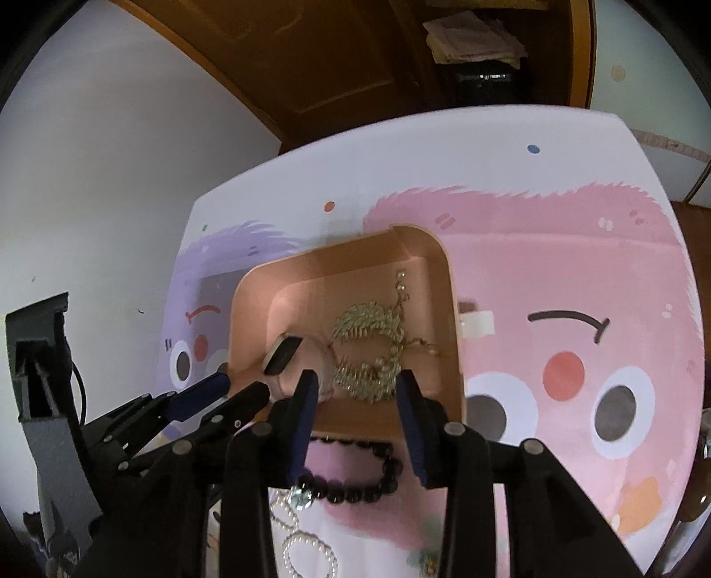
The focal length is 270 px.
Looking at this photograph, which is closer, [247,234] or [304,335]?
[304,335]

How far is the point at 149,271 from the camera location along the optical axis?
70.3cm

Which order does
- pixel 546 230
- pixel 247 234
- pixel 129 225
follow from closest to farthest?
pixel 546 230, pixel 247 234, pixel 129 225

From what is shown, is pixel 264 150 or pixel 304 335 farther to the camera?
pixel 264 150

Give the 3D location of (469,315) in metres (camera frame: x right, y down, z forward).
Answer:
(0.068, 0.006, 0.153)

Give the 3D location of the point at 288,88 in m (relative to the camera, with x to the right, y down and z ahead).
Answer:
(-0.328, -1.054, 0.971)

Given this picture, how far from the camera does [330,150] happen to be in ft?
0.93

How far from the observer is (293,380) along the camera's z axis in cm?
22.3

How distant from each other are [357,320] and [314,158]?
0.702 feet

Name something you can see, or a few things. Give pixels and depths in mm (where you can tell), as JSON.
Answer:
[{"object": "small white tag", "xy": [477, 323], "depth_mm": 149}, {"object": "tray", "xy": [447, 284]}, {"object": "gold necklace", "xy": [368, 347]}]

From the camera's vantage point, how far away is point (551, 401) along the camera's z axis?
141 millimetres

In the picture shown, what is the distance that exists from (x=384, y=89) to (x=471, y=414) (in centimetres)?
137.2

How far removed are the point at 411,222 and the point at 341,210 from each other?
0.07m

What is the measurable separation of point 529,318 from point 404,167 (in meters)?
0.18

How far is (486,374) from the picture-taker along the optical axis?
6.53 inches

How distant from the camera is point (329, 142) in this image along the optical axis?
287 mm

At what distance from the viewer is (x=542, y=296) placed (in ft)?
0.53

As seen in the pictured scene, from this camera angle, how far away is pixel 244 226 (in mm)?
312
